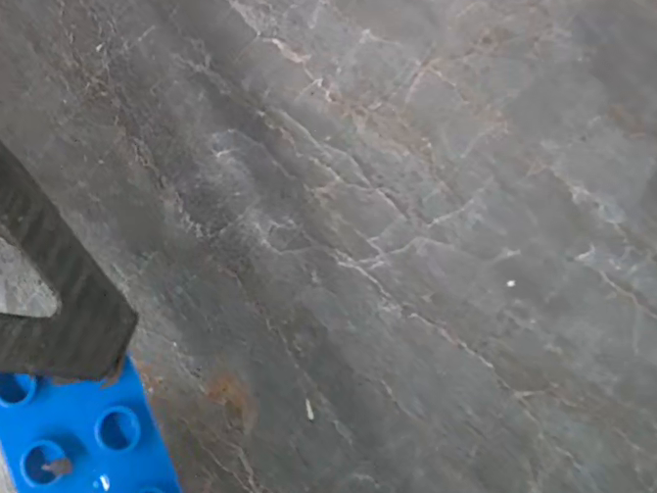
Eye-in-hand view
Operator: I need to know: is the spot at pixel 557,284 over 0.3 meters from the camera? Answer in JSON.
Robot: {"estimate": false}
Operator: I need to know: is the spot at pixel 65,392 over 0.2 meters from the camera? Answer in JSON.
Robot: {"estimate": false}
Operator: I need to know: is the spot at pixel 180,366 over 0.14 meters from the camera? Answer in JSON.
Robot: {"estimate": true}
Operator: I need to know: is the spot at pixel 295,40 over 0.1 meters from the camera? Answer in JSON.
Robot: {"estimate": true}
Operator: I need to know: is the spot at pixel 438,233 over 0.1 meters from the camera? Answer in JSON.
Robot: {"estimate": true}
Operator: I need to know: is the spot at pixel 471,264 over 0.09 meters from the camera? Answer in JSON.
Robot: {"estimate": true}
